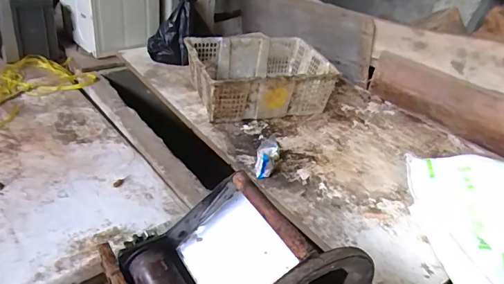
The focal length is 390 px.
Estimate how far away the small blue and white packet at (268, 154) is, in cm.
109.5
